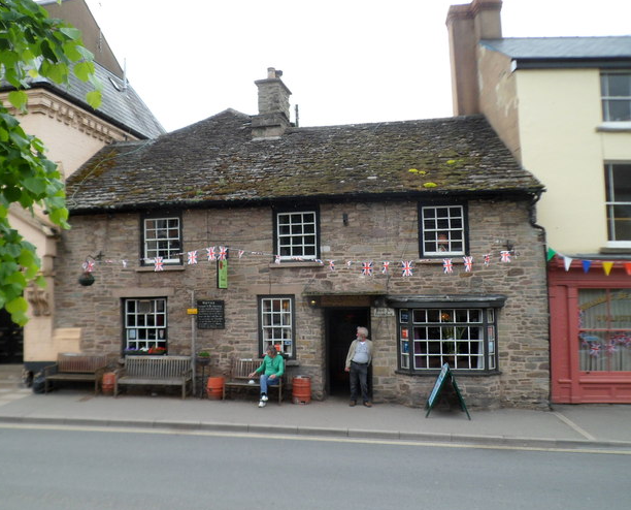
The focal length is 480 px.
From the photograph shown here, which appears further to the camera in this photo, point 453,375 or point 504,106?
point 504,106

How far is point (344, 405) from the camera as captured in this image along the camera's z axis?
1150 centimetres

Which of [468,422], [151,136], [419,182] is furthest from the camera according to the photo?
[151,136]

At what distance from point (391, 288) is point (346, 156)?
14.2ft

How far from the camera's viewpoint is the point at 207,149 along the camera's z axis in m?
15.5

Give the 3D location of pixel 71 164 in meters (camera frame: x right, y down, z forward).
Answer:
(-7.69, -2.85, 15.25)

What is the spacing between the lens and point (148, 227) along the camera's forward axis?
13.2 m

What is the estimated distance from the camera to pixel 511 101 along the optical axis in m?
12.6

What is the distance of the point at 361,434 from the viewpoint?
941cm

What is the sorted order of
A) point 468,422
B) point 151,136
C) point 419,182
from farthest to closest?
point 151,136
point 419,182
point 468,422

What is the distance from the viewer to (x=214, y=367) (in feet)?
41.1

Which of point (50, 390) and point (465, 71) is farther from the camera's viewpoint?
point (465, 71)

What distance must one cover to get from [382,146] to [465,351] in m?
6.37

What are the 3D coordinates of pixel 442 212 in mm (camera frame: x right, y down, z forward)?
(3154, -1060, 11936)

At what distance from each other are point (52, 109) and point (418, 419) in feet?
43.5

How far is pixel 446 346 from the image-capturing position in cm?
1156

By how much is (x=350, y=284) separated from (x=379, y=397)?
2828 millimetres

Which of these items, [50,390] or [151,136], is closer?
[50,390]

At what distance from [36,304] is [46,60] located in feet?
36.6

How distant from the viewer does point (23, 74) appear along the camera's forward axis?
401cm

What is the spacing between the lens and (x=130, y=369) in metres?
12.7

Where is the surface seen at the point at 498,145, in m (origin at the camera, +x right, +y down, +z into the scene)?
(5.05, -3.03, 13.30)

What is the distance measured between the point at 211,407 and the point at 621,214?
11.0 meters
